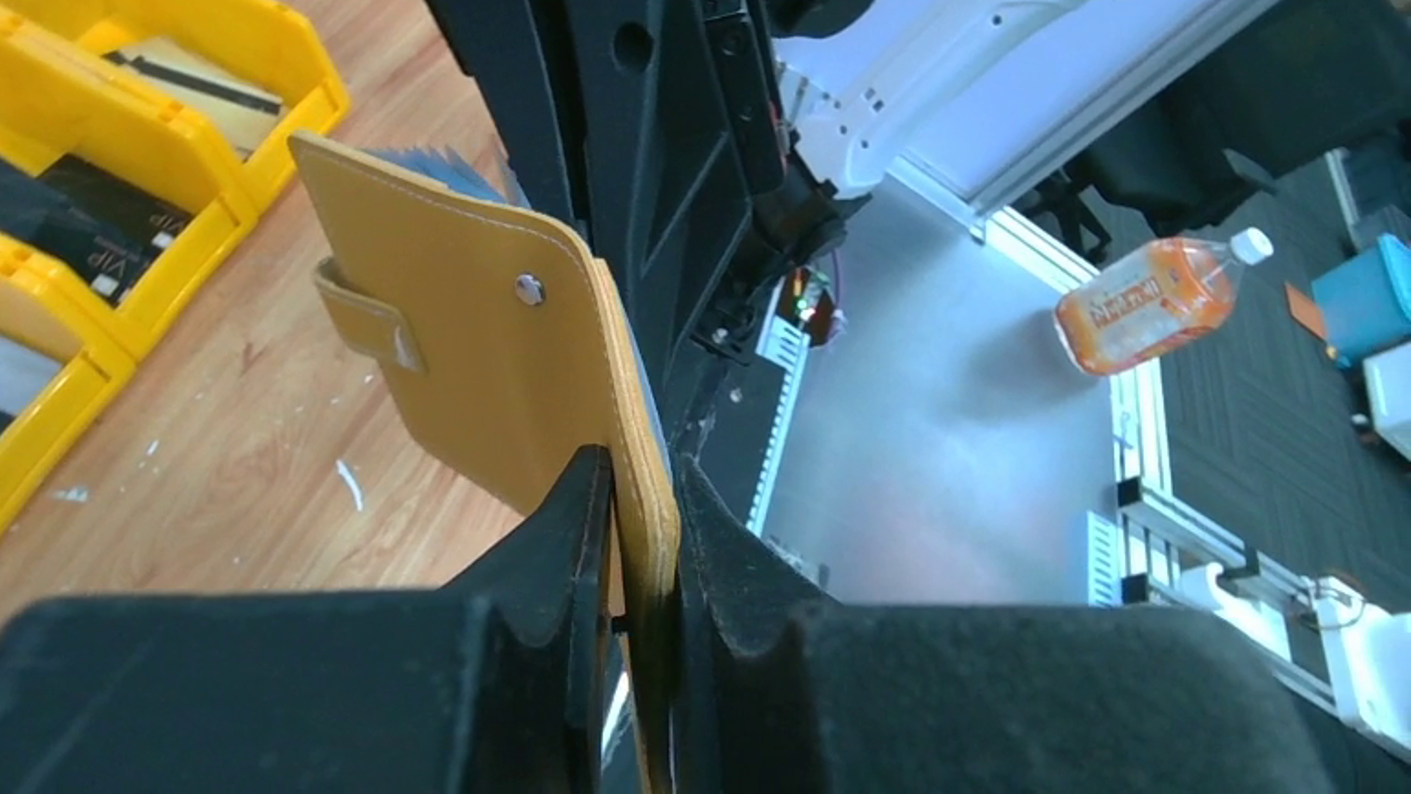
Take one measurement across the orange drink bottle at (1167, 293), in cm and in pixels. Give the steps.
True size ~ 10.3 cm
Edge pixels: (1143, 246), (1190, 339)
Size in the image = sqrt((1190 - 1143)**2 + (339 - 246)**2) = 104 px
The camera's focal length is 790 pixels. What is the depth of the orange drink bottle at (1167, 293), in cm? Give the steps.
Distance from the camera = focal length * true size / size in the image = 790 * 10.3 / 104 = 78.2 cm
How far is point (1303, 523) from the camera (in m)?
2.639
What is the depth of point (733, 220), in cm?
20.1
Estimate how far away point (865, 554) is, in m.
0.621
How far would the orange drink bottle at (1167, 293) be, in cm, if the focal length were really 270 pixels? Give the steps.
Distance from the camera = focal length * true size / size in the image = 270 * 10.3 / 104 = 26.7 cm
